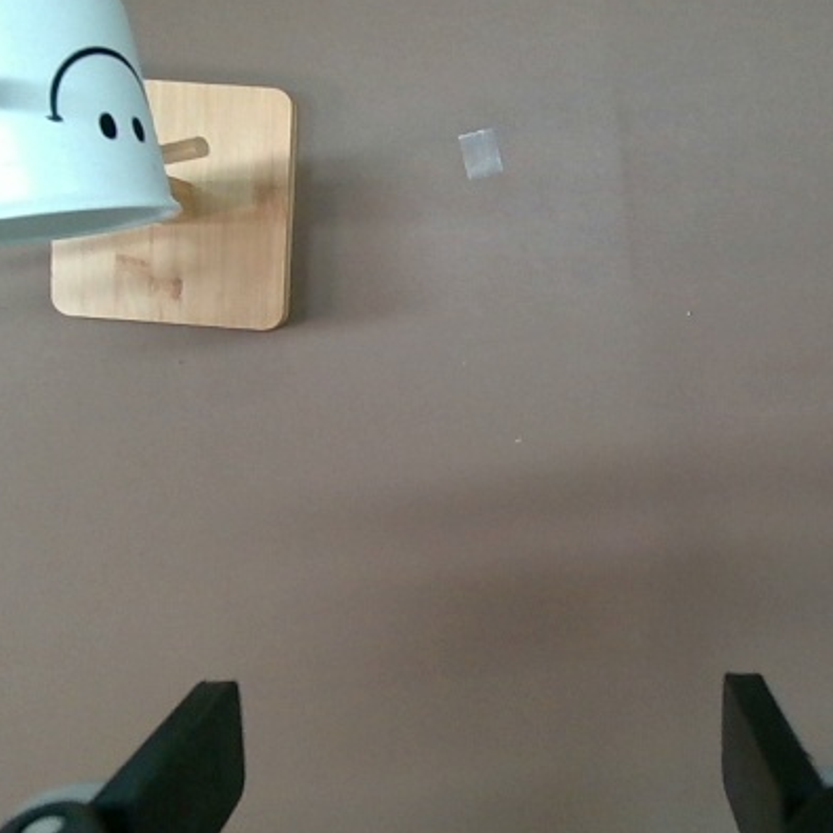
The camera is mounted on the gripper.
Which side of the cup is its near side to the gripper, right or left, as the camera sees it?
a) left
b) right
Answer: b
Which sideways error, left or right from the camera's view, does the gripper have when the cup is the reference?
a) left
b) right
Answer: b
